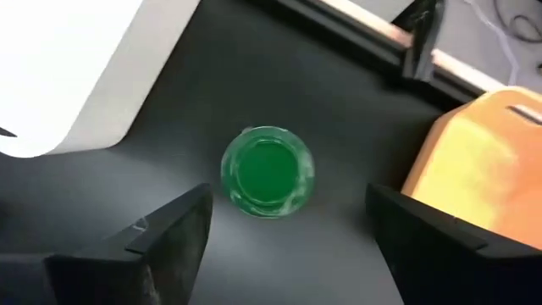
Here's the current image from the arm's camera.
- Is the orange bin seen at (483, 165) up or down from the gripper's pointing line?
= down
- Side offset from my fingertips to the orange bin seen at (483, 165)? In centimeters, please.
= 18.0 right
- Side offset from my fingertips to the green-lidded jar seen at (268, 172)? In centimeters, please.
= 1.2 left
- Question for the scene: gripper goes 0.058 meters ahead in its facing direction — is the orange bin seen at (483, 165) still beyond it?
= yes
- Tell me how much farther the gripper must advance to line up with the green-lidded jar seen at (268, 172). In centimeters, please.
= 2.5
